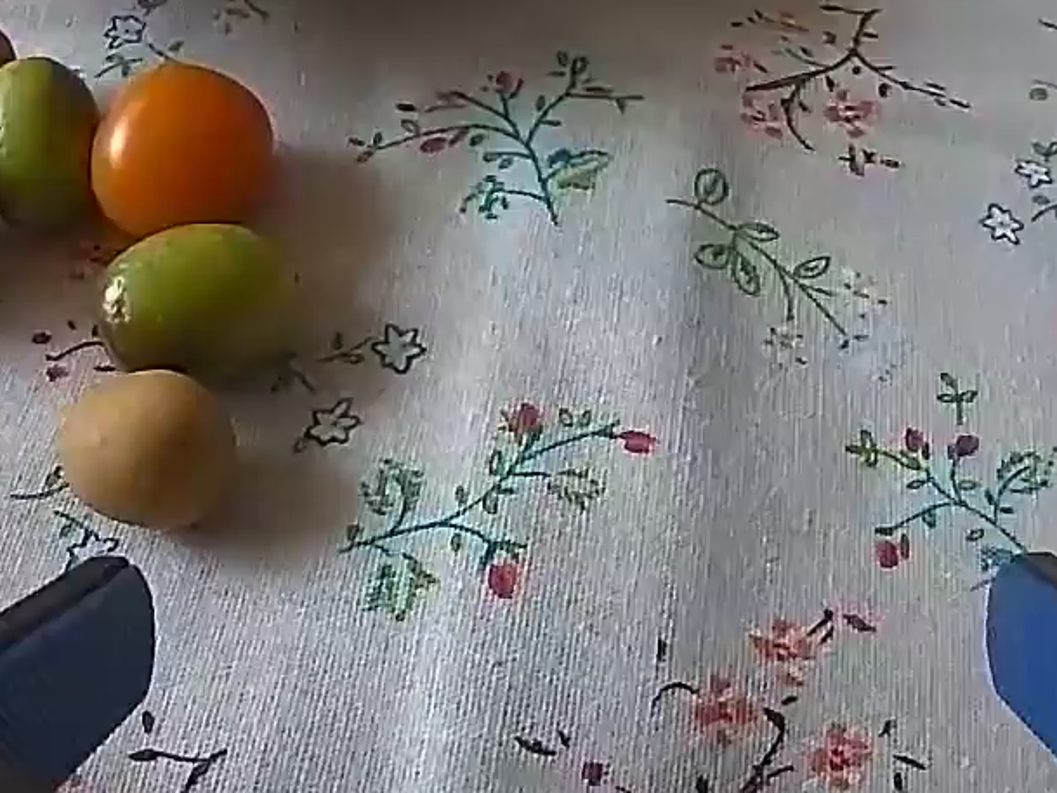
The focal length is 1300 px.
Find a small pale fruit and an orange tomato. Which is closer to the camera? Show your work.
Small pale fruit: at (141, 445), depth ≈ 18.6 cm
Orange tomato: at (179, 146), depth ≈ 22.0 cm
Depths: 18.6 < 22.0
Closer: small pale fruit
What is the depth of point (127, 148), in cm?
21.9
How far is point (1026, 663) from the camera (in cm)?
11.8
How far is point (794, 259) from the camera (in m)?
0.246
